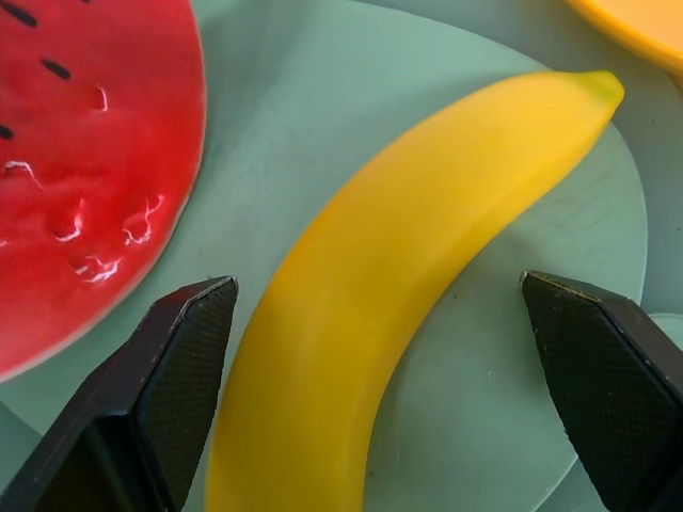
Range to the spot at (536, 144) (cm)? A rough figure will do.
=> Its depth is about 9 cm.
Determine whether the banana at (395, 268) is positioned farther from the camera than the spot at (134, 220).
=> no
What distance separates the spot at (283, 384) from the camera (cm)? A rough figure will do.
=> The spot at (283, 384) sits about 9 cm away.
